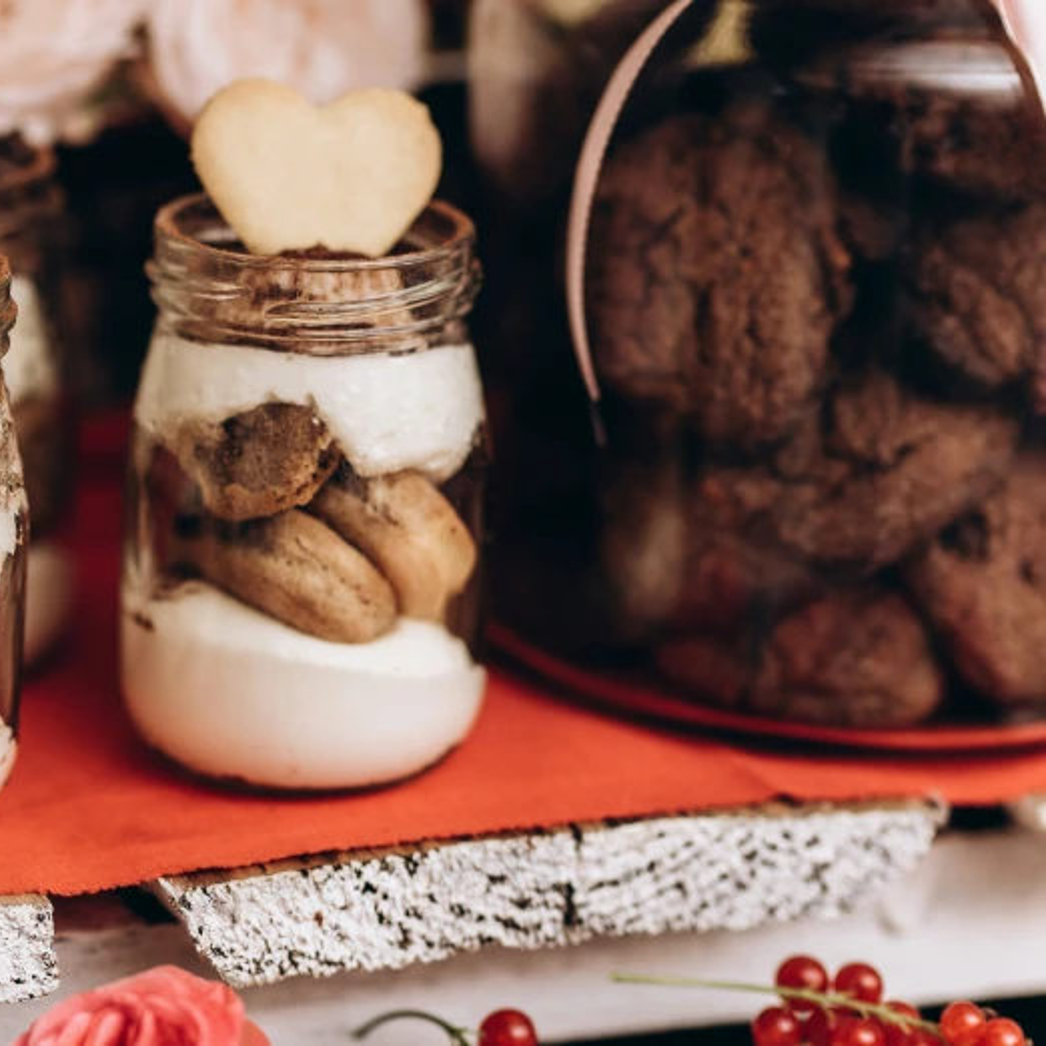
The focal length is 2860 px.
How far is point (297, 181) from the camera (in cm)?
47.4
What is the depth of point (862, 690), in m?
0.510
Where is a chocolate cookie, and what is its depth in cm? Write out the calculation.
Pixel: (720, 271)
Endpoints: (716, 119), (724, 443)
Apparent size = sqrt((724 - 716)^2 + (443 - 119)^2) = 324 px
Real size: about 5.6 cm
Distance = focal length * real size / apparent size = 2860 * 5.6 / 324 = 49.4 cm
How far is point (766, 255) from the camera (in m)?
0.488
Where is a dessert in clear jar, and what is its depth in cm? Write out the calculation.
Pixel: (303, 503)
Endpoints: (231, 89), (297, 786)
Apparent size = sqrt((297 - 231)^2 + (786 - 89)^2) = 700 px
Real size: about 11.7 cm
Distance = focal length * real size / apparent size = 2860 * 11.7 / 700 = 47.8 cm
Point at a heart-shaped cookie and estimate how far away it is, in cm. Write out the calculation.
Pixel: (317, 167)
Endpoints: (193, 155), (437, 177)
Apparent size = sqrt((437 - 193)^2 + (177 - 155)^2) = 245 px
Real size: about 4.1 cm
Distance = focal length * real size / apparent size = 2860 * 4.1 / 245 = 47.9 cm
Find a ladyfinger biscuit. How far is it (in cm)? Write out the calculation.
Pixel: (301, 578)
Endpoints: (199, 540), (397, 616)
Apparent size = sqrt((397 - 199)^2 + (616 - 540)^2) = 212 px
Real size: about 3.5 cm
Distance = focal length * real size / apparent size = 2860 * 3.5 / 212 = 47.2 cm
